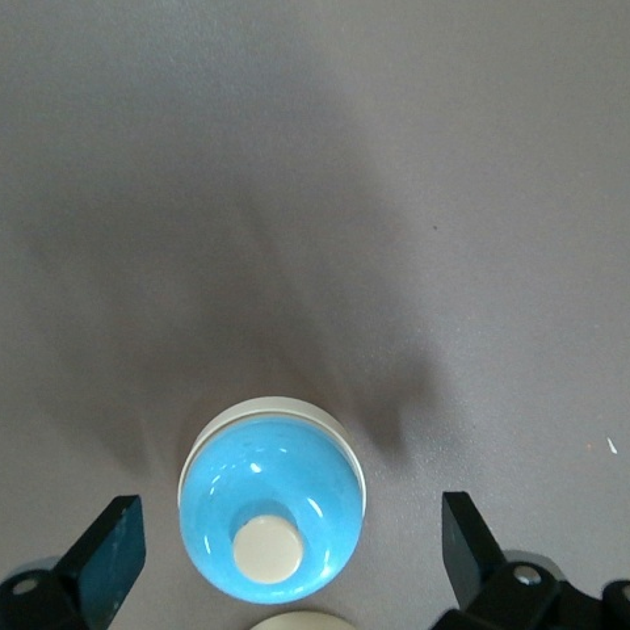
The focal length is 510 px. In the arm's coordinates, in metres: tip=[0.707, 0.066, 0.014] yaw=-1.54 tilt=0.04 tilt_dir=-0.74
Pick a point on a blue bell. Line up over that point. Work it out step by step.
Blue bell: at (272, 499)
Going straight down, the gripper lands at: (292, 501)
Error right in the image ≈ -0.005 m
Error up in the image ≈ 0.010 m
Image right, in the arm's axes = (cos(yaw), sin(yaw)) = (cos(-1.54), sin(-1.54)) = (0.031, -1.000)
Image up, in the arm's axes = (-sin(yaw), cos(yaw)) = (1.000, 0.031)
Move = error right × image right + error up × image up = -0.005 × (0.031, -1.000) + 0.010 × (1.000, 0.031) = (0.010, 0.005) m
Goal = tip + move = (0.707, 0.066) + (0.010, 0.005) = (0.717, 0.071) m
Length of the move = √(0.010² + 0.005²) = 0.011 m
Lined up before the move (within 0.02 m)? 0.011 < 0.02, so yes
